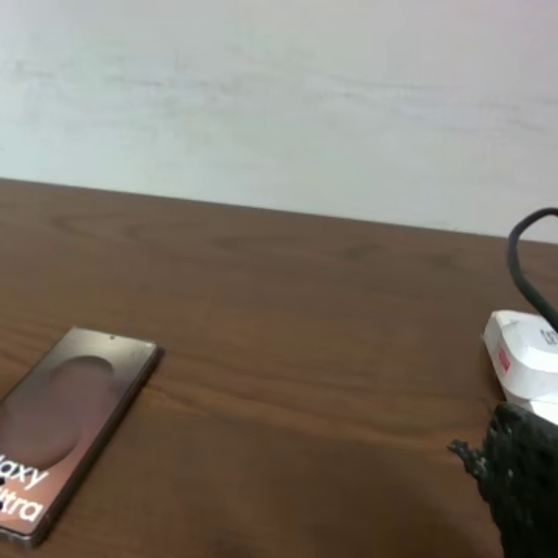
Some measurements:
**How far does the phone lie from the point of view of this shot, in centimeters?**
30.3 centimetres

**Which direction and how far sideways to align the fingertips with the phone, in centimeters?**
left: 10.7 centimetres

